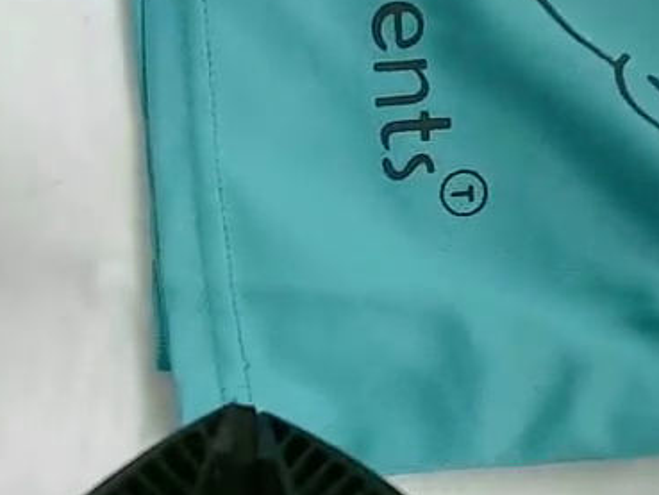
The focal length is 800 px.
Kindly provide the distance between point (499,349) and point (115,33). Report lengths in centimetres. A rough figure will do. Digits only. 13
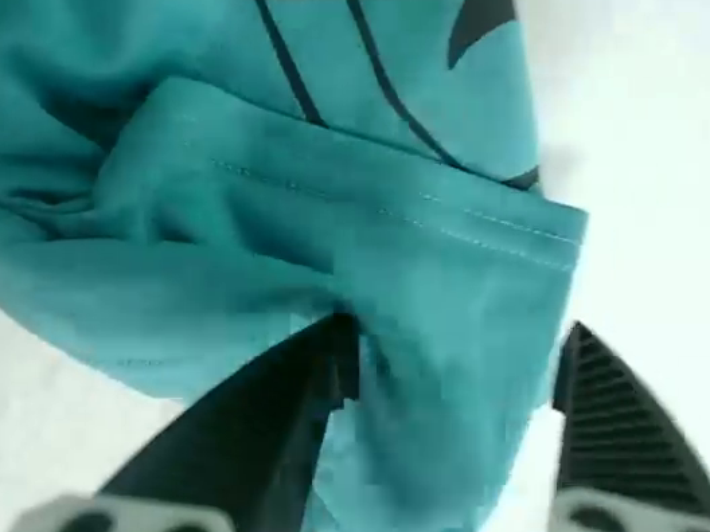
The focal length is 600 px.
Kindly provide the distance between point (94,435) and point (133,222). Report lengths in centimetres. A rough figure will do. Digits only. 8
